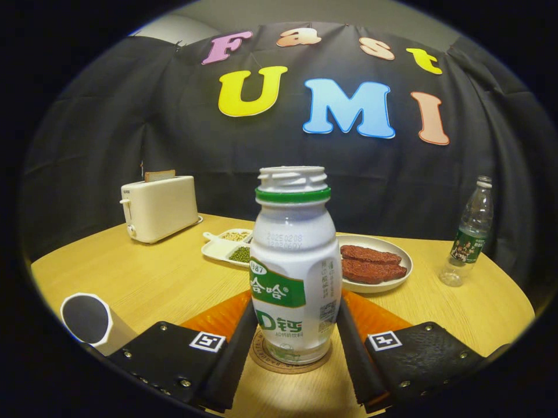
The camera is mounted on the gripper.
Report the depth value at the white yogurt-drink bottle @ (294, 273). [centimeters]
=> 8.3 cm.
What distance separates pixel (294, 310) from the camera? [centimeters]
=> 8.8 cm.
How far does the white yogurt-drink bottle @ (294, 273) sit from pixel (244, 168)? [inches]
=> 31.8 in.
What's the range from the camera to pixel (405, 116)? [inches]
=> 22.1 in.
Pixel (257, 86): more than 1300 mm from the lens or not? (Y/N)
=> N.
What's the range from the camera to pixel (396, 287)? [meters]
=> 0.263 m.
